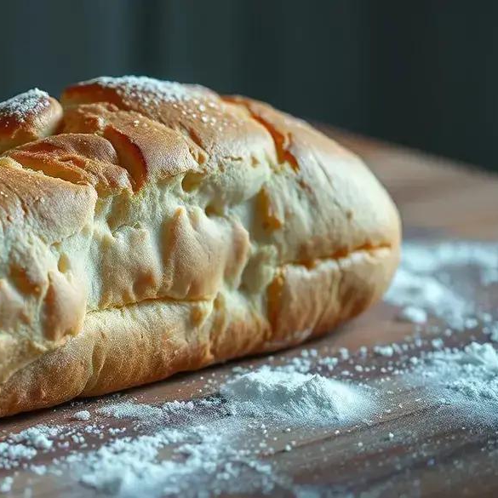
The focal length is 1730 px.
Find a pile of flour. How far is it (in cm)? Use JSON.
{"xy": [295, 397], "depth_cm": 67.2}
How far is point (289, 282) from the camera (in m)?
0.724
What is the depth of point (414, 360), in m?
0.727
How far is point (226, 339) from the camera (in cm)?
70.9
